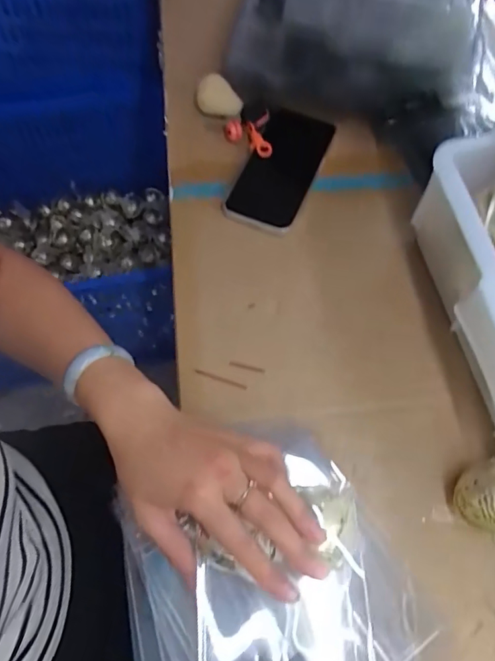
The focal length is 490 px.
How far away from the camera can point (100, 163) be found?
4.014ft

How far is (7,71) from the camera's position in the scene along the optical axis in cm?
105.4

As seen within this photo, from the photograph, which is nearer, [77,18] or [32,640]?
[32,640]

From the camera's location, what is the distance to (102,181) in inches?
49.43

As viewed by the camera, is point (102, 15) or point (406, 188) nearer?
point (406, 188)

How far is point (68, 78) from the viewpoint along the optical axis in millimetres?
1062

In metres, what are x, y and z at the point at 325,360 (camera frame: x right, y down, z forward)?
(0.070, 0.028, 0.437)

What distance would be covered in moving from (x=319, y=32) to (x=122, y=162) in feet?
2.829

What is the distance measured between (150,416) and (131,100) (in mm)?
937

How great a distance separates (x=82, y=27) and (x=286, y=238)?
72.9 cm

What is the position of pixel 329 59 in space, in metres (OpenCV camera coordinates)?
(0.074, -0.241, 0.466)

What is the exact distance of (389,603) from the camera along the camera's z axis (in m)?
0.347

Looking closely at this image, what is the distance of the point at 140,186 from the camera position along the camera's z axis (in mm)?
1264

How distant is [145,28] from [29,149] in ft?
1.369

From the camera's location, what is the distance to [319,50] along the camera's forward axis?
0.461 metres

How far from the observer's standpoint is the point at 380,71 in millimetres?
451

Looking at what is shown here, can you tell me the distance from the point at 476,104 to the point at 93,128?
89.2cm

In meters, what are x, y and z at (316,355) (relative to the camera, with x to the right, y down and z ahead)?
(0.062, 0.023, 0.438)

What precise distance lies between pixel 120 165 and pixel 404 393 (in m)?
1.015

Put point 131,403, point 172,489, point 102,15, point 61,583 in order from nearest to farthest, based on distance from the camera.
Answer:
point 172,489, point 131,403, point 61,583, point 102,15

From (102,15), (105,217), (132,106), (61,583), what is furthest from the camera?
(105,217)

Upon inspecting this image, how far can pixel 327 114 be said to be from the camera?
0.533m

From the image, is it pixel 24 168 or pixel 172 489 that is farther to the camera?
pixel 24 168
